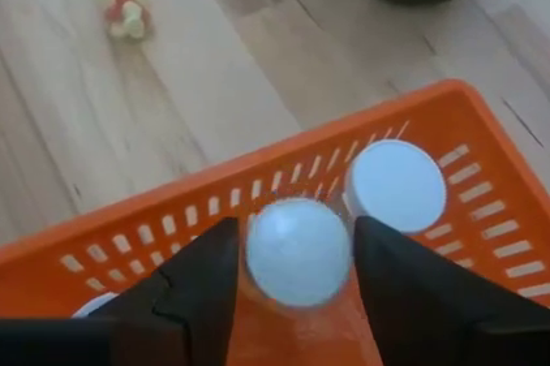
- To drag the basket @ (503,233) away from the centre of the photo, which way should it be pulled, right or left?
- Right.
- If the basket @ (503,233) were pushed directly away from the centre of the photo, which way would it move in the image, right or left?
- Right.
